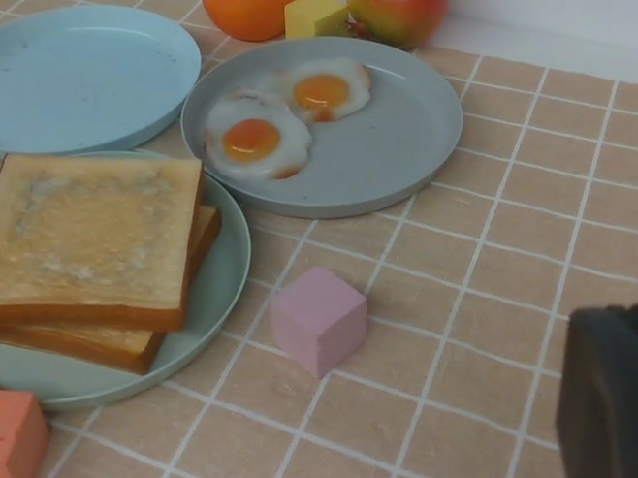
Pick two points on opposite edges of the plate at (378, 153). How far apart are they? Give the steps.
Actual size ≈ 18.3 cm
Opposite edges: (181, 127), (462, 127)
Size in pixels = 462 - 181 = 281 px
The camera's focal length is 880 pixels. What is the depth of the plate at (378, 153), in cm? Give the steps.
Distance = focal length · actual size / size in pixels = 880 · 18.3 / 281 = 57.3 cm
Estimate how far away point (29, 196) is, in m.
0.488
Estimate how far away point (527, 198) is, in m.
0.537
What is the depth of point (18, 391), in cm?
44.1
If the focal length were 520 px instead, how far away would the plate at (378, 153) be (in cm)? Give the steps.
Distance = focal length · actual size / size in pixels = 520 · 18.3 / 281 = 33.9 cm
